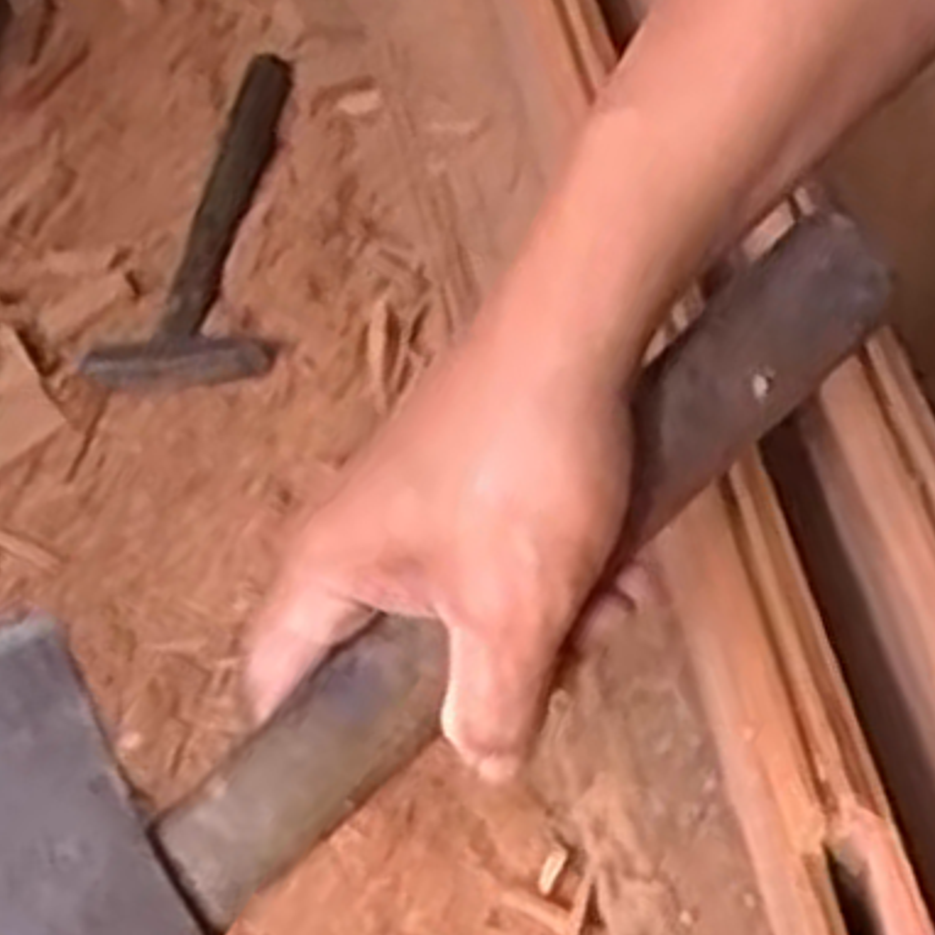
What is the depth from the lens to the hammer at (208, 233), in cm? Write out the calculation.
Edges: (289, 61), (106, 387)
Real size parallel to the image plane ≈ 21.0 cm
Size in pixels = √((289 − 106)² + (387 − 61)²) = 374 px
Focal length ≈ 1850 px
Depth = focal length × real size ÷ size in pixels = 1850 × 21.0 ÷ 374 = 103.9 cm
